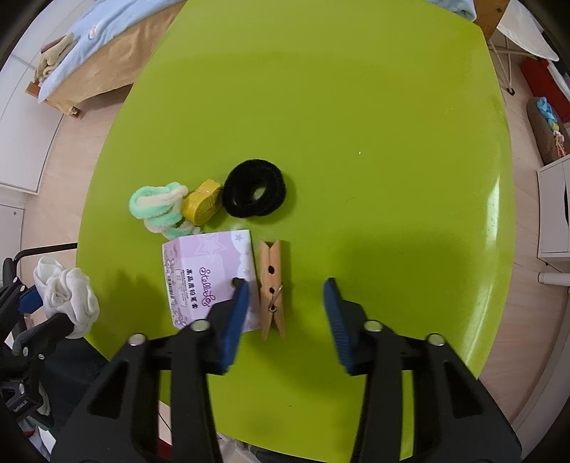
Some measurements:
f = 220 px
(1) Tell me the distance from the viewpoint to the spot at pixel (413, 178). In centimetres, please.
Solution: 12.5 cm
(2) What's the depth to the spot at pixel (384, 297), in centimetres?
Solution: 12.2 cm
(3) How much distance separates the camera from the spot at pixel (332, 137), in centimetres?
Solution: 13.5 cm
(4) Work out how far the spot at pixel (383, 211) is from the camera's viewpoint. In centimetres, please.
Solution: 12.6 cm
